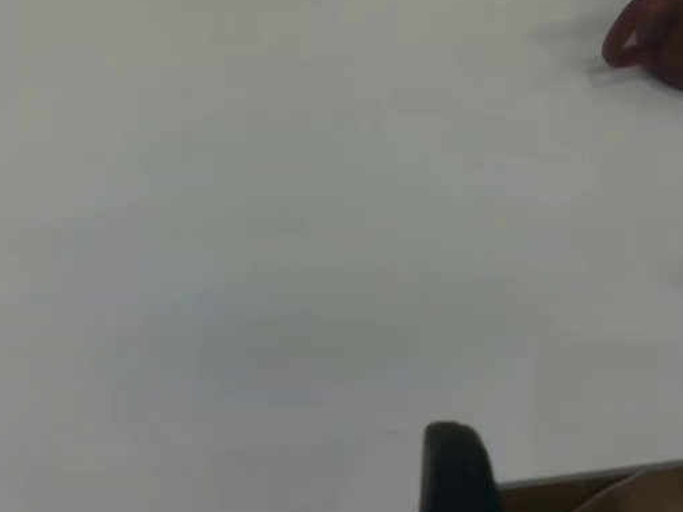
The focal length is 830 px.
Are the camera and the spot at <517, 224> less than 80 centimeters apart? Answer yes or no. yes
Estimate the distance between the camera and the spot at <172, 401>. 48.1 centimeters
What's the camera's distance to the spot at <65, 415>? 47.6 centimeters
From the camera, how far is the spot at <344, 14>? 62.1 centimeters
